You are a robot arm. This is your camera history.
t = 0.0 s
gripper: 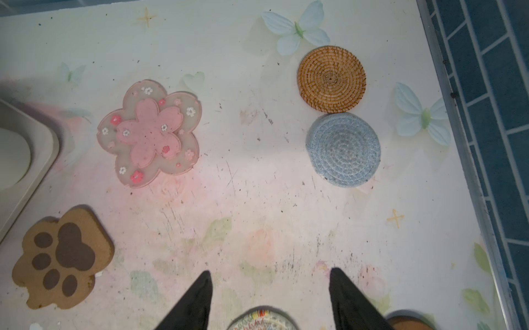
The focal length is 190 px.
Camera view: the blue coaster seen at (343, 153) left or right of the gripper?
Right.
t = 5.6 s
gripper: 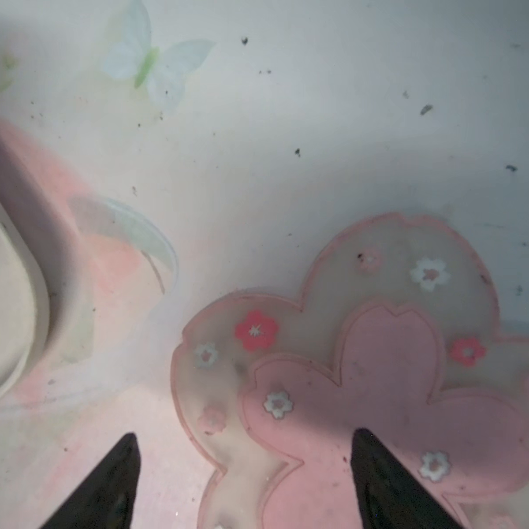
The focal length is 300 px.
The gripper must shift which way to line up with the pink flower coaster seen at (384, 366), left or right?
Right.
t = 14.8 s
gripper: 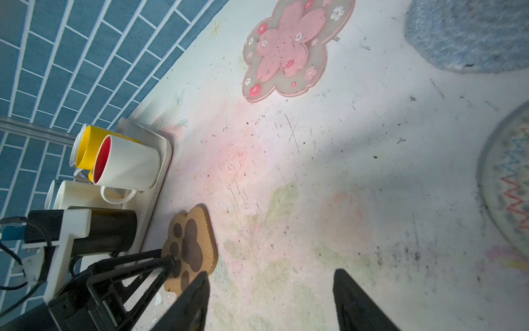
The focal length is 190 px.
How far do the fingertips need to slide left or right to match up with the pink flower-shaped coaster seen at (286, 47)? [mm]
23 millimeters to the right.
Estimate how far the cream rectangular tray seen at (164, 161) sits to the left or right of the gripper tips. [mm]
195 millimeters to the left.
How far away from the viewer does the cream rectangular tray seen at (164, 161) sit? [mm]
Around 351 millimeters.
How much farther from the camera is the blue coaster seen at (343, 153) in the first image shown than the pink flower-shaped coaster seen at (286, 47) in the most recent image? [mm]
44 millimeters.
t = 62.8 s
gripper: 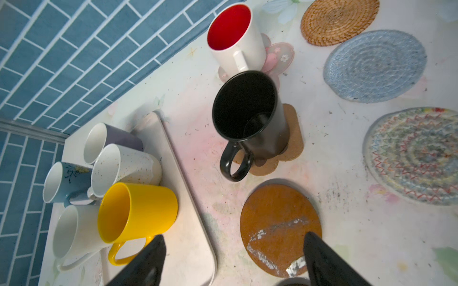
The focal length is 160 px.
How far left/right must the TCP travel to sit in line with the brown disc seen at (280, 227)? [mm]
66 millimeters to the right.
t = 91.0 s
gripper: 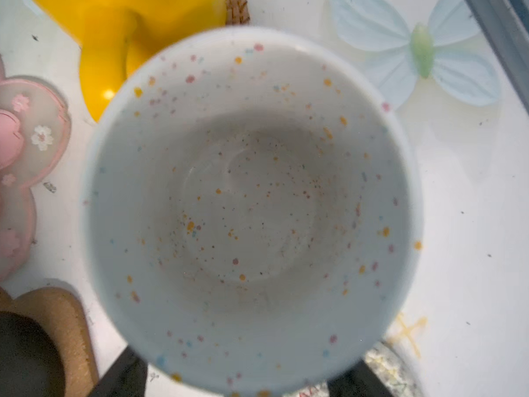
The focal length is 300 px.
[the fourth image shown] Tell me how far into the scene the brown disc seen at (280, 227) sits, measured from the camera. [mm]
Around 219 millimeters.
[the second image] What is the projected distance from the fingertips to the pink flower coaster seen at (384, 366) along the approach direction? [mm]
Around 23 millimeters.
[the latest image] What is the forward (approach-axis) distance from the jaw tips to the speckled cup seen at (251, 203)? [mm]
Around 85 millimeters.
